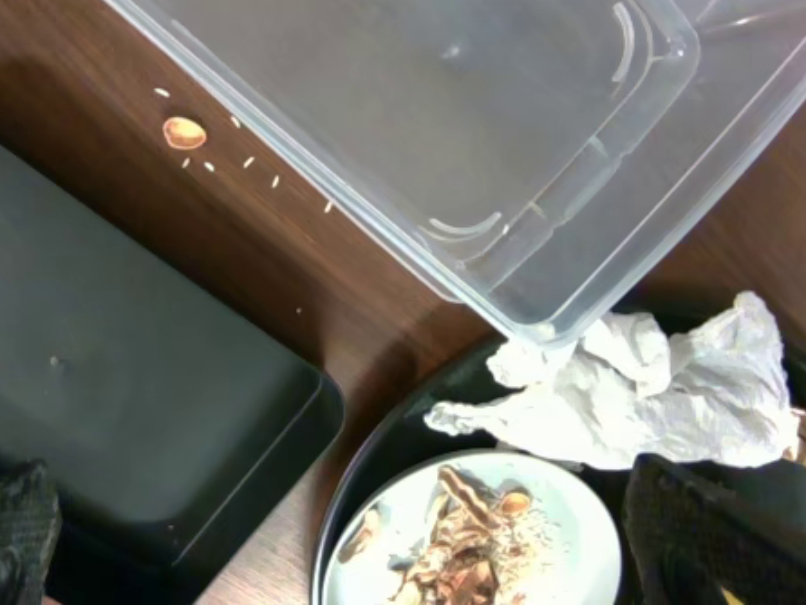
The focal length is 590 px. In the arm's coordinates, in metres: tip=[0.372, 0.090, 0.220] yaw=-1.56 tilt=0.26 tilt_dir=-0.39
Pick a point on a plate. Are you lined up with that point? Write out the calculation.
Plate: at (581, 575)
Going straight down, the gripper lands at: (302, 252)
Error right in the image ≈ 0.173 m
Error up in the image ≈ -0.206 m
Image right, in the arm's axes = (cos(yaw), sin(yaw)) = (cos(-1.56), sin(-1.56)) = (0.011, -1.000)
Image up, in the arm's axes = (-sin(yaw), cos(yaw)) = (1.000, 0.011)
Move = error right · image right + error up · image up = 0.173 · (0.011, -1.000) + (-0.206) · (1.000, 0.011) = (-0.204, -0.175) m
New position = tip + move = (0.372, 0.090) + (-0.204, -0.175) = (0.168, -0.085) m
Distance to move = √((-0.204)² + (-0.175)²) = 0.269 m
Lined up (within 0.02 m)? 0.269 ≥ 0.02, so no
